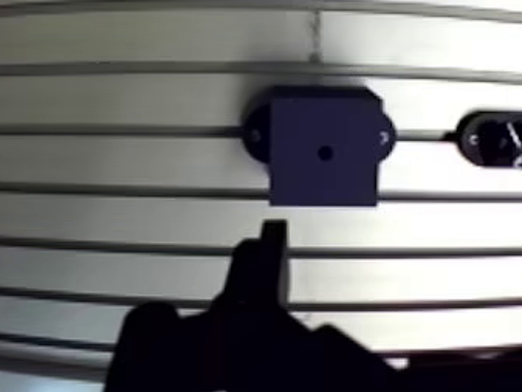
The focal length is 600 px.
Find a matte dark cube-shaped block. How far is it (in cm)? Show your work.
Position in the image: (329, 124)
Endpoints: (327, 90), (327, 205)
Size in the image = 205 - 90 = 115 px
Physical size ≈ 7.8 cm
Distance = focal length · physical size / size in the image = 600 · 7.8 / 115 = 40.7 cm
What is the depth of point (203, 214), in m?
0.476
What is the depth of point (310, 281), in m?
0.497
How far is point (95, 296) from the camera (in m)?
0.491
